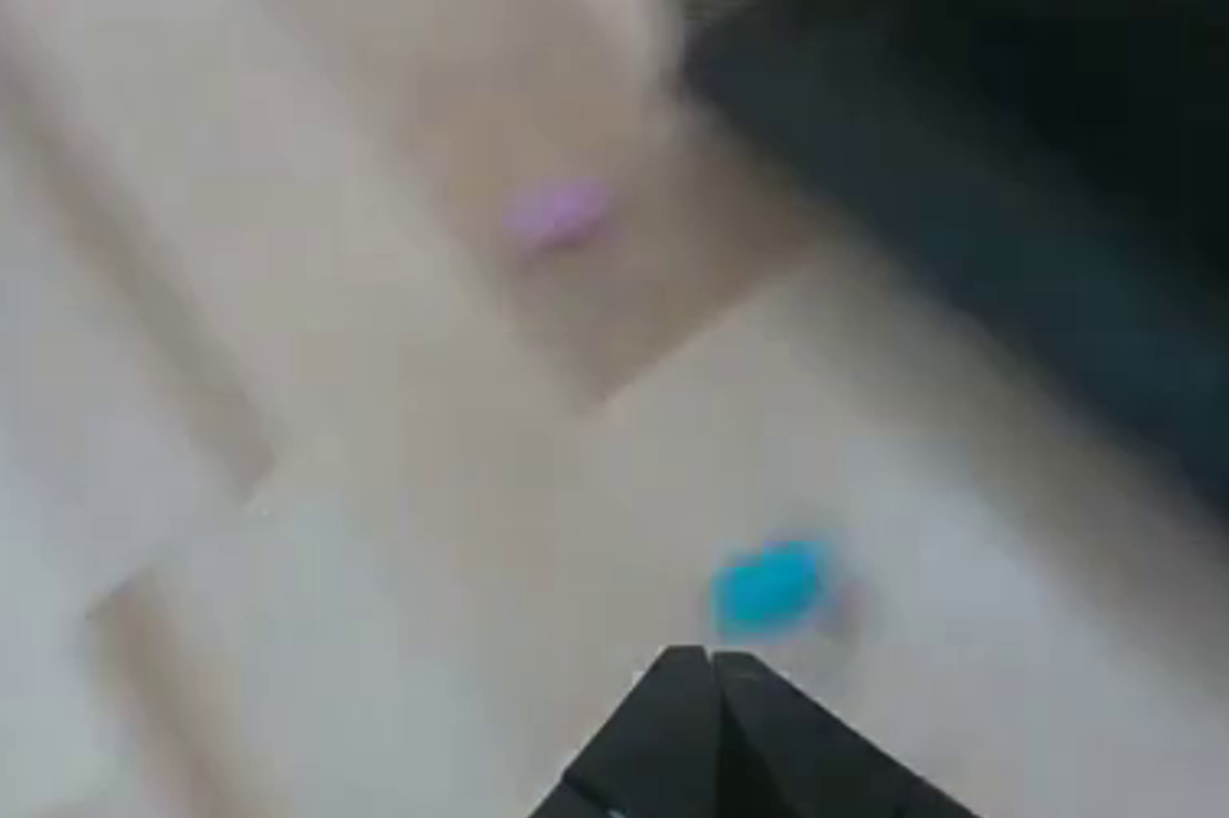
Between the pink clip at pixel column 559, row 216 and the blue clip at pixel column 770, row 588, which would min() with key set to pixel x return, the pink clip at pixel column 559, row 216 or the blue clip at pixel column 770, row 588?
the pink clip

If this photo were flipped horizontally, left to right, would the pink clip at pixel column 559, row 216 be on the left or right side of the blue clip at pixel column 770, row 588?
right

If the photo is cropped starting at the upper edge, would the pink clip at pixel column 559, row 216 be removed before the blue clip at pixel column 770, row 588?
yes

